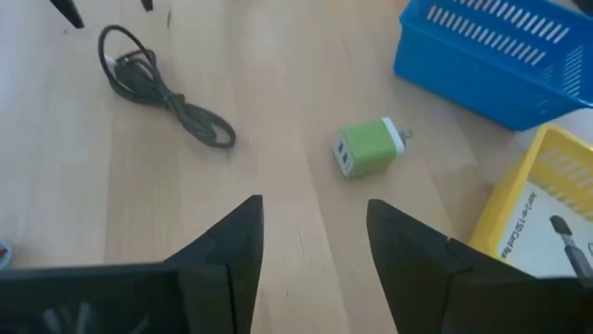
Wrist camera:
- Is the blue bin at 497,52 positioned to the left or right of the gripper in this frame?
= right
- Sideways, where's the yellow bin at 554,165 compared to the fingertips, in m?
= right by 0.168
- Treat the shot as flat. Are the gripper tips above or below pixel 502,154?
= Below
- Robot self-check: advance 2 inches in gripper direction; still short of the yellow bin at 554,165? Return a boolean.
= True
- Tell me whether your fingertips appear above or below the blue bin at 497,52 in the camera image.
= Below
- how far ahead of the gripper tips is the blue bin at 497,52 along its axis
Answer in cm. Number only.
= 23.2
